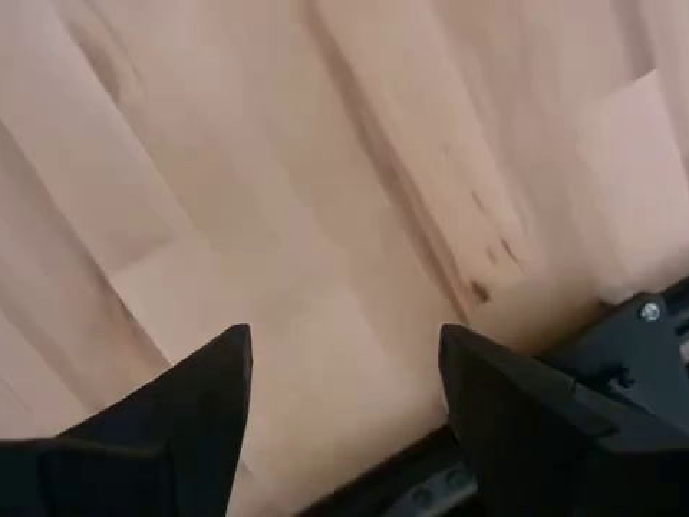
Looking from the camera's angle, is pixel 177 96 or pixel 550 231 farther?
pixel 550 231

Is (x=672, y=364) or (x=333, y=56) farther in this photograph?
(x=672, y=364)

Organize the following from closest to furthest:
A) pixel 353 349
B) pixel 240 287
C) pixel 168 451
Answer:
pixel 168 451 → pixel 240 287 → pixel 353 349

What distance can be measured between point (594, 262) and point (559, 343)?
0.05 m

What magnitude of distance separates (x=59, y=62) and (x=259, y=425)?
0.20 m

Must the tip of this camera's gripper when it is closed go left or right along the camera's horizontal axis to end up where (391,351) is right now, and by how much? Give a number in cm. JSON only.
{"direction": "right", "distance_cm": 2.3}

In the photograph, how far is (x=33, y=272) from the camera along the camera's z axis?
19.6 centimetres

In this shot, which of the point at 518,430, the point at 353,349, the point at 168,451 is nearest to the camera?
the point at 168,451

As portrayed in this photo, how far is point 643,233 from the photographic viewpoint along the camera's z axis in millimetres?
280

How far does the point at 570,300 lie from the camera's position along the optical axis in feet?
0.92

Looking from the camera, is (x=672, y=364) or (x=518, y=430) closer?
(x=518, y=430)

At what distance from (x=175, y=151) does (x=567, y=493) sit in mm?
187

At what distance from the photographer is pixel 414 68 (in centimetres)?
21.7

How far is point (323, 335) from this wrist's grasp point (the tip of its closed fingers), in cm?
13.7

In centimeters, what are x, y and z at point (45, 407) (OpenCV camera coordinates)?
(-14.7, 7.3, 21.5)

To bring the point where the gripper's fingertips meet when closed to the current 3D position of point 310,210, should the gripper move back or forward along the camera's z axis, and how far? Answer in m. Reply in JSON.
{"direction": "forward", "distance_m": 0.113}

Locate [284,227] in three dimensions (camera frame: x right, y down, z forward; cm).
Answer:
(-2.9, -1.5, 22.2)

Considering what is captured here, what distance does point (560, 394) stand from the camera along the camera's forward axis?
0.07 meters

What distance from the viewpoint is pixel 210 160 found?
0.20 meters

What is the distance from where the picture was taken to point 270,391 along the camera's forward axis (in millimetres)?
245

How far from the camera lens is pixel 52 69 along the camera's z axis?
0.581ft

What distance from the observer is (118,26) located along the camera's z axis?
0.18 meters

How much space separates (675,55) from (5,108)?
31.9cm

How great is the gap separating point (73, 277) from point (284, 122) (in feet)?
0.39

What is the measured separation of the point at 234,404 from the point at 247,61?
160mm

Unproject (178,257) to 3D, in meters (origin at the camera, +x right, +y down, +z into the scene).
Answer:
(-0.078, 0.000, 0.212)

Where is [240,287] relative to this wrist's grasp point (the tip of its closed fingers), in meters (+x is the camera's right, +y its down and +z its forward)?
(-0.053, -0.005, 0.115)
